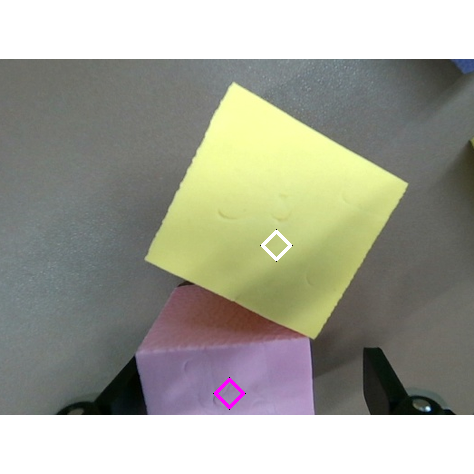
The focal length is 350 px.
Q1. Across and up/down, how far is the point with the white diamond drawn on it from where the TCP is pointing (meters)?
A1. right: 0.008 / up: 0.060

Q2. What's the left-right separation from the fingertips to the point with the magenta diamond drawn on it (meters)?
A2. left: 0.008

